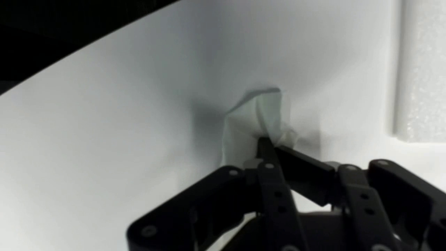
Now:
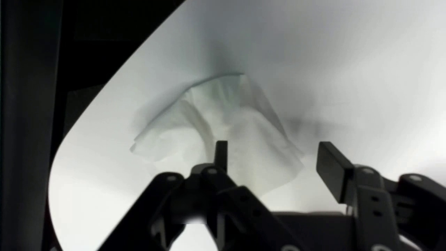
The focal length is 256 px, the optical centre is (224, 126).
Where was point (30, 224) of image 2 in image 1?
out of view
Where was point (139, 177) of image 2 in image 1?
[38, 207]
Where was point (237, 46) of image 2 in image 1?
[199, 78]
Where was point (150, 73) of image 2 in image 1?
[89, 82]
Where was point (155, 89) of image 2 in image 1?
[91, 102]
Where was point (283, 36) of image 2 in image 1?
[248, 80]
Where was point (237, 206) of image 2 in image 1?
on the gripper
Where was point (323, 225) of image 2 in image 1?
on the gripper
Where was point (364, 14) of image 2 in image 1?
[325, 80]
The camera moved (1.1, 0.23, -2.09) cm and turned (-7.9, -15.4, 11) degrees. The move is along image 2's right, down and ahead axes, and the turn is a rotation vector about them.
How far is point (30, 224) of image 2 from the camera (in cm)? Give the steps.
Match in image 1: out of view, so can't triangulate
Estimated depth ≈ 27.5 cm
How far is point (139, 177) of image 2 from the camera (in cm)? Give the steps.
Match in image 1: (38, 207)
Lens distortion: small
With the camera's turn undone = (38, 207) rotated by (7.9, 15.4, -11) degrees = (144, 184)
Parallax in y = 184 − 177 = 7 px, too small to triangulate
Estimated depth ≈ 23.6 cm
